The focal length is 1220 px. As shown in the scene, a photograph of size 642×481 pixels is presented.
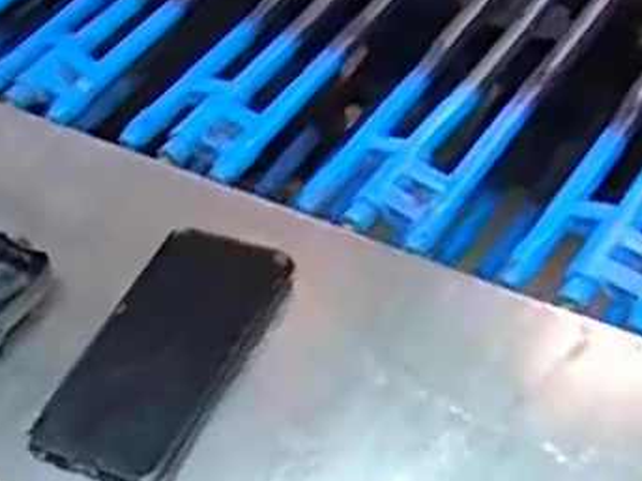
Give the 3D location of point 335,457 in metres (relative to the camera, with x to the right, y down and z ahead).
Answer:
(0.007, 0.105, 0.587)

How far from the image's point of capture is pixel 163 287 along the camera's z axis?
66.7cm

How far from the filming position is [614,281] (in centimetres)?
70.5

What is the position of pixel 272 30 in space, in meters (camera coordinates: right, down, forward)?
(-0.037, -0.157, 0.923)

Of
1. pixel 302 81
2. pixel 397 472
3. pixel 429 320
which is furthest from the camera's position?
pixel 302 81

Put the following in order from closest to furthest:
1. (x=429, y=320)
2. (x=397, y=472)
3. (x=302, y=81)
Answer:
1. (x=397, y=472)
2. (x=429, y=320)
3. (x=302, y=81)

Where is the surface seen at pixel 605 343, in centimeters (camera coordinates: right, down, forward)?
(14.2, 5.2, 61.8)

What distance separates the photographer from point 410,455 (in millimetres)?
584

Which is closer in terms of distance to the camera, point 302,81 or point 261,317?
point 261,317

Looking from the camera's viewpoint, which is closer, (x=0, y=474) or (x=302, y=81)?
(x=0, y=474)

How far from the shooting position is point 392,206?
779mm

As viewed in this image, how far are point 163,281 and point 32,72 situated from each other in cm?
30.3

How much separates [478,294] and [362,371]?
0.080m

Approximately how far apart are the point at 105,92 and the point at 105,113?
0.023 metres

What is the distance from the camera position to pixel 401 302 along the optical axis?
652 millimetres

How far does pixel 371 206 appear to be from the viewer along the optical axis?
0.776 metres

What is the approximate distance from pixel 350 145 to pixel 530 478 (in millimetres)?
326

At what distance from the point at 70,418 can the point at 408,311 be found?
184 millimetres

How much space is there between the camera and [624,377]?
605 mm

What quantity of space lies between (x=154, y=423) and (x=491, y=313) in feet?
0.603

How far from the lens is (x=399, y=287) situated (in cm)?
66.0

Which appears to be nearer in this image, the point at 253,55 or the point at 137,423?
the point at 137,423

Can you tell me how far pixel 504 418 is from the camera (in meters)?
0.596
